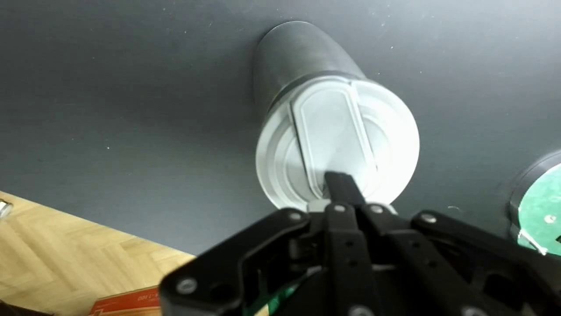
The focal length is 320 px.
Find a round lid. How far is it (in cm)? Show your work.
Location: (339, 127)
Edges: (257, 146), (418, 135)
Apparent size = √((418 − 257)² + (146 − 135)²) = 161 px
Actual size ≈ 9.6 cm
Distance = focal length × actual size ÷ apparent size = 320 × 9.6 ÷ 161 = 19.1 cm
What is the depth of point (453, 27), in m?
0.371
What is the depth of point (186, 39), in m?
0.361
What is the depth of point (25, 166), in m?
0.423
